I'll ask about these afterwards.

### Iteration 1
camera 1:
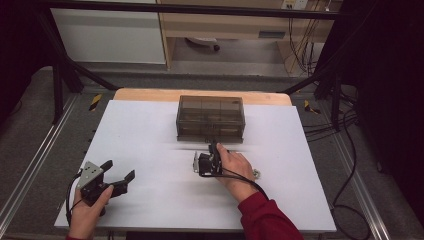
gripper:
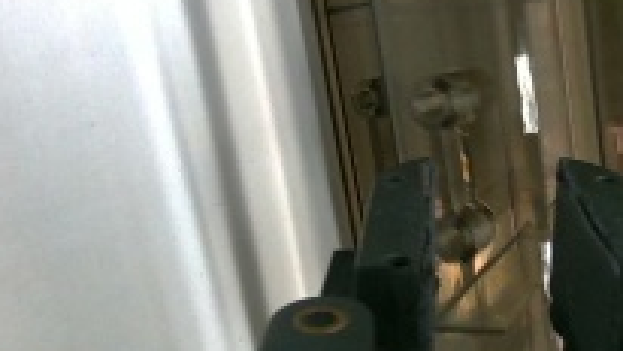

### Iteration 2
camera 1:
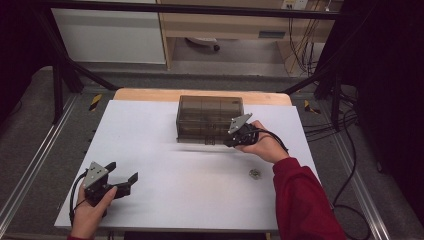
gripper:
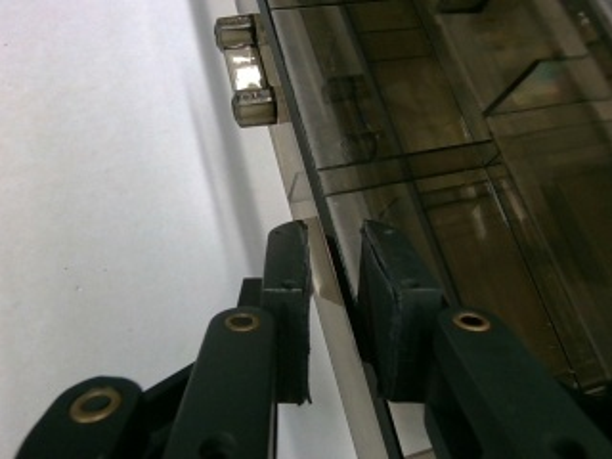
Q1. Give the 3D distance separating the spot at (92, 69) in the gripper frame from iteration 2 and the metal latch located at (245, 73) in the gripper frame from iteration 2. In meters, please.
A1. 0.099 m

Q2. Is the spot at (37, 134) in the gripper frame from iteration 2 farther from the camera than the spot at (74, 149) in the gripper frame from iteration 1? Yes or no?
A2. yes

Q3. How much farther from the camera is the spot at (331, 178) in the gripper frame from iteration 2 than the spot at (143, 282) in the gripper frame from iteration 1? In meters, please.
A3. 0.026 m

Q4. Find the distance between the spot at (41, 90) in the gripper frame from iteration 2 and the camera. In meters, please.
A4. 0.156 m

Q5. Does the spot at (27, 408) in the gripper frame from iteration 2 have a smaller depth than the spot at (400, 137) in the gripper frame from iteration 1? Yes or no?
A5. yes

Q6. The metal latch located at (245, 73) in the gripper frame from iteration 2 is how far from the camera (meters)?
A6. 0.099 m

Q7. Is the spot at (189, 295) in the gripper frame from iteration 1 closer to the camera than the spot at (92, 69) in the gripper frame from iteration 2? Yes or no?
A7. yes

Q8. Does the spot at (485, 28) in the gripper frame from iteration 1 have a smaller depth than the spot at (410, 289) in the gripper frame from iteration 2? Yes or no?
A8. no

